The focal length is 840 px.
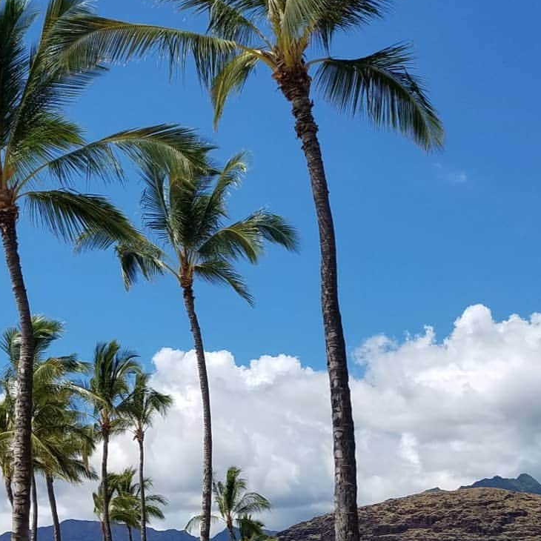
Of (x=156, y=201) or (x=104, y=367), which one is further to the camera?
(x=104, y=367)

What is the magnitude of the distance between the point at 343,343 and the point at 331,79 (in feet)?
17.6

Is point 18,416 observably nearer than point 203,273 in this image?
Yes

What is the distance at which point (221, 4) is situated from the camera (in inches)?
585

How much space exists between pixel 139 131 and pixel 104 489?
2453cm

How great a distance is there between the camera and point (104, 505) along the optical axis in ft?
132

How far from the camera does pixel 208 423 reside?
23.8m

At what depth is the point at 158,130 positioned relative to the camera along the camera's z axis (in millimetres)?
16780

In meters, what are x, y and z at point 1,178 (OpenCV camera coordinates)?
(-4.97, -1.69, 15.74)

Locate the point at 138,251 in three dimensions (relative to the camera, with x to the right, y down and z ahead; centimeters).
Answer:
(-370, -53, 2383)

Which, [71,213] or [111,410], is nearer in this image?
[71,213]

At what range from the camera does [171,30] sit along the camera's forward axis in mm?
15065

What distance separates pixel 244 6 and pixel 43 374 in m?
18.2

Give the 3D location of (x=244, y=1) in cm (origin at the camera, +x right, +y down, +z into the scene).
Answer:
(-46, -471, 1481)

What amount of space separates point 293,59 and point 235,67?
174 centimetres

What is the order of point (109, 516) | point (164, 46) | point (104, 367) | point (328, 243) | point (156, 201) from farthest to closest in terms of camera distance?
point (109, 516) → point (104, 367) → point (156, 201) → point (164, 46) → point (328, 243)

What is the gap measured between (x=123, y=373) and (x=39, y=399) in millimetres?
7811

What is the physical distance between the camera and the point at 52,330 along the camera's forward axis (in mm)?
31232

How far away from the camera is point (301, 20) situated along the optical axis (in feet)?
41.7

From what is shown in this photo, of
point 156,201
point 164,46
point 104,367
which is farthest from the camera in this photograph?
point 104,367

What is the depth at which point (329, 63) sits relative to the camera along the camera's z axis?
14851 mm

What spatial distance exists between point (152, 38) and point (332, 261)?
554cm

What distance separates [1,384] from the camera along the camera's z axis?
3194cm
